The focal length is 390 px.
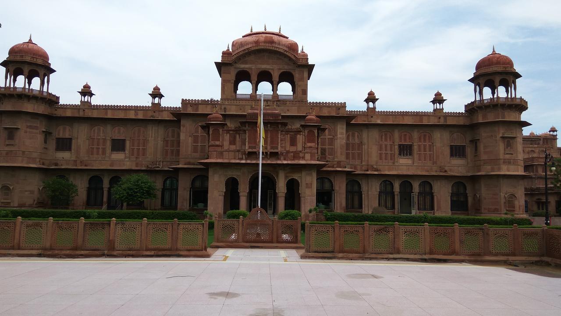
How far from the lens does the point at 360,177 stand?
34.2 meters

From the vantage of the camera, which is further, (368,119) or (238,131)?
(368,119)

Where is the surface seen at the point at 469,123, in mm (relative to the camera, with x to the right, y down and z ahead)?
(16580, -2978, 34094)

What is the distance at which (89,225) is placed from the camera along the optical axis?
1373 centimetres

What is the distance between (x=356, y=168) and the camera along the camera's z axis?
3422cm

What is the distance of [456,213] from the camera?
33.8 meters

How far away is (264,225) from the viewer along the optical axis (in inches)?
653

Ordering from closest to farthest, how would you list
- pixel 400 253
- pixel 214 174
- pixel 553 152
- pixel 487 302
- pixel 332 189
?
pixel 487 302 < pixel 400 253 < pixel 214 174 < pixel 332 189 < pixel 553 152

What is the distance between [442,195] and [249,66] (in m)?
20.0

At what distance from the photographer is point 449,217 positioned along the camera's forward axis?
989 inches

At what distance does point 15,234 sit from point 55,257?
66.8 inches

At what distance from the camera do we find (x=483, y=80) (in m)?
33.2

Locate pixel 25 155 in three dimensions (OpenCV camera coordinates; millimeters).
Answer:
(-20305, -227, 30984)

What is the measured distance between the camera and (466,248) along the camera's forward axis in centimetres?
1384

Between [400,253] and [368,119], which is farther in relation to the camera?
[368,119]

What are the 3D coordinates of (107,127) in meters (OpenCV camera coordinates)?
(-15.13, -2.70, 33.94)

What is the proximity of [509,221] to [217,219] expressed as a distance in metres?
20.4

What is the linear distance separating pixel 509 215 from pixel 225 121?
77.0ft

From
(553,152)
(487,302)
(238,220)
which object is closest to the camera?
(487,302)

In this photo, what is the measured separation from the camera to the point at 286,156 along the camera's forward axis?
87.4 ft

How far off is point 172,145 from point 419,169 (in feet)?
71.6

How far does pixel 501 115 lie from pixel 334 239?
2557 centimetres

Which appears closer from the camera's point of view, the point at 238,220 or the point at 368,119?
the point at 238,220
